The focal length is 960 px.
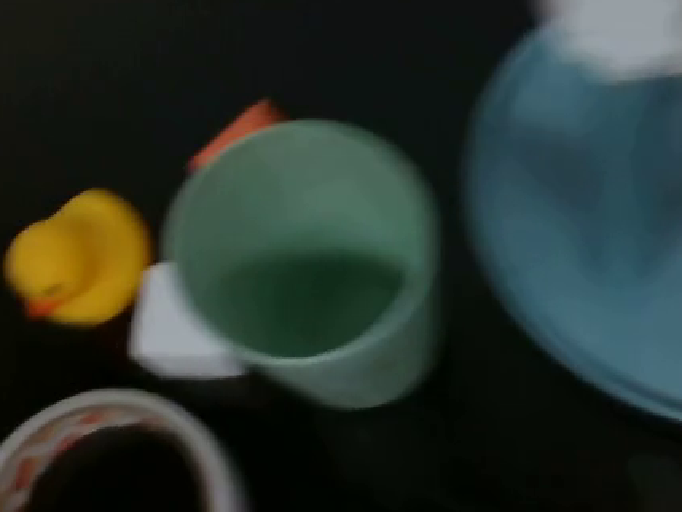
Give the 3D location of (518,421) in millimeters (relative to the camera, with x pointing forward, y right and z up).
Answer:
(343, 64, -60)

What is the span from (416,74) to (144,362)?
16.6cm

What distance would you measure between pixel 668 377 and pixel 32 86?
1.006ft

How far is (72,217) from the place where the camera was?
0.40 metres

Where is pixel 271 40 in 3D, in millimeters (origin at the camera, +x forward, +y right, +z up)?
(435, -31, 97)

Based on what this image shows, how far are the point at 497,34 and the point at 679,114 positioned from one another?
0.09m

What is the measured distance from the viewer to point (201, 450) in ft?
1.13

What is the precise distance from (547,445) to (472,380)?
0.118ft

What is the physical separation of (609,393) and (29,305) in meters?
0.23

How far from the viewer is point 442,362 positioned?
35.8 centimetres

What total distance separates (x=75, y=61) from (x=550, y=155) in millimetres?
224

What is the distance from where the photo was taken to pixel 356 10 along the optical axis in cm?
43.5

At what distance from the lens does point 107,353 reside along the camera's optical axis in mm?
390

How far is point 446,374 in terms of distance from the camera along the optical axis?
356mm

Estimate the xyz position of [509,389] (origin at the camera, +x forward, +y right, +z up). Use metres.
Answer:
(0.349, 0.061, -0.049)

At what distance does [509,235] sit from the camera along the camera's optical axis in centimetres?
36.7

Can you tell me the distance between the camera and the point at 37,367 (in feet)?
1.29

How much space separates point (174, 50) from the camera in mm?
444
